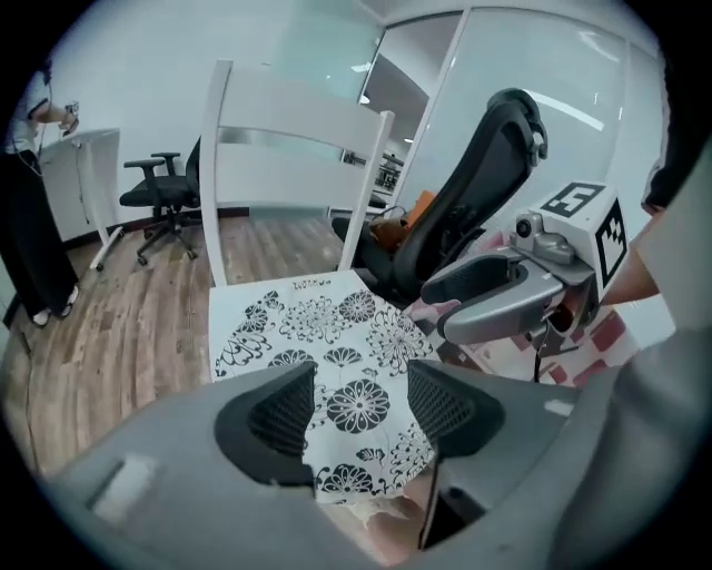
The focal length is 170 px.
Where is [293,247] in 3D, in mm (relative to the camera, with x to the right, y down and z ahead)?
(-554, -286, 1358)

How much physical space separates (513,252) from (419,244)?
384mm

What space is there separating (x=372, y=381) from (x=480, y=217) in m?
0.737

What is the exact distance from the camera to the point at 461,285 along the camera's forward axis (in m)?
0.156

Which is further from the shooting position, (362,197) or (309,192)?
(362,197)

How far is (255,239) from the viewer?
4.156 ft

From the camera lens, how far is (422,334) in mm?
374

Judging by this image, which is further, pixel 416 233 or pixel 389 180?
pixel 389 180

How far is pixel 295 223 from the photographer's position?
5.639ft

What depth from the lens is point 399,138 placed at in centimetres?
234.0

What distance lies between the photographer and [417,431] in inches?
8.92

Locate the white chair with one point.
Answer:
(292, 110)

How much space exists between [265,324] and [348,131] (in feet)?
1.396

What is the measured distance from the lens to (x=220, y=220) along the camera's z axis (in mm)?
1318

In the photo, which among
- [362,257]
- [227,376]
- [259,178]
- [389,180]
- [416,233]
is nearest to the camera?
[227,376]

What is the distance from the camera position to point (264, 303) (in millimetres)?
319

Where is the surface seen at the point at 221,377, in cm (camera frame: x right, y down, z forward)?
(-20.8, 14.7, 19.3)

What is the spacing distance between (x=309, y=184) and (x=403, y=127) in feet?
10.340
